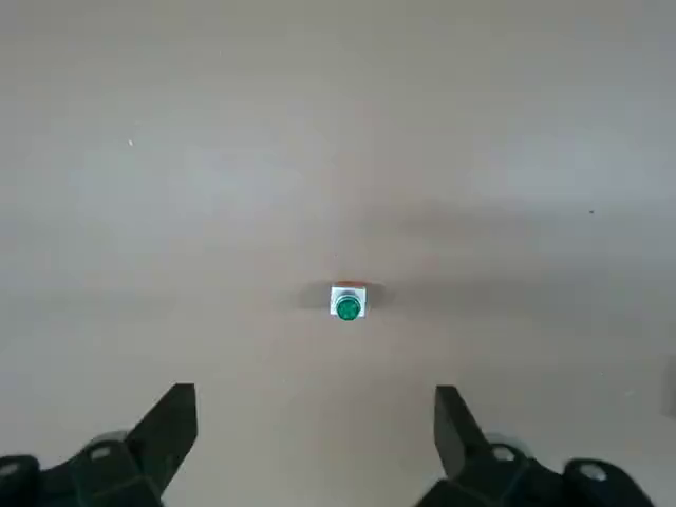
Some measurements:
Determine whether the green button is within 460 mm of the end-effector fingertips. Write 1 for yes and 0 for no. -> 1
